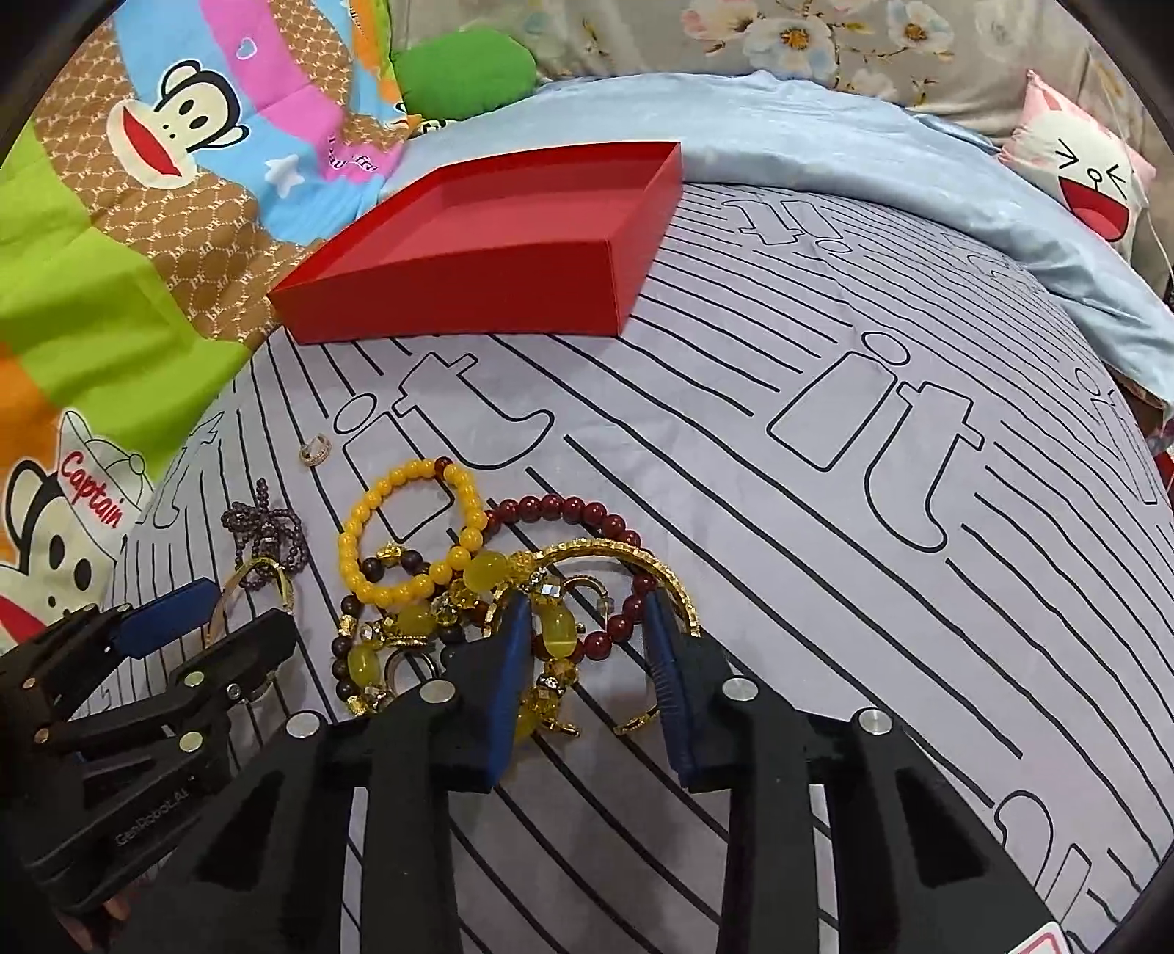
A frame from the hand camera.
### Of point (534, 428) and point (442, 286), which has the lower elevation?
point (534, 428)

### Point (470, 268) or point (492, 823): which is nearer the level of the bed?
point (492, 823)

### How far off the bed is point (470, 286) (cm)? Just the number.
2.8

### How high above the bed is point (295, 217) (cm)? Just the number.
5.7

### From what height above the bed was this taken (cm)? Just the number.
12.8

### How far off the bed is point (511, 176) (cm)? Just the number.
2.3

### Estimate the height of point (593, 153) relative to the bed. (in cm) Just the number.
3.4

